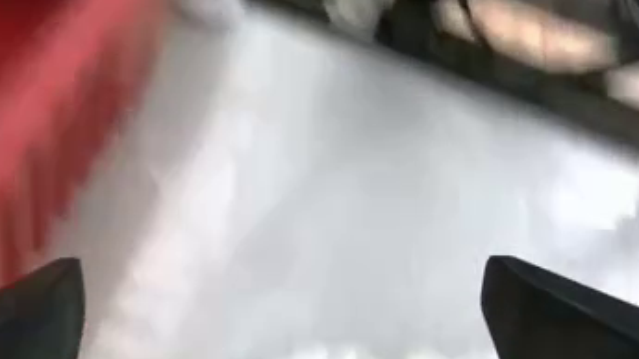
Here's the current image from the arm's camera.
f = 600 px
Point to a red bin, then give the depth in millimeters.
(65,86), 250 mm

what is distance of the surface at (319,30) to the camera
680 mm

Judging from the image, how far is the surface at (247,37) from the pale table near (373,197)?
224 mm

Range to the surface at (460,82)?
699 mm

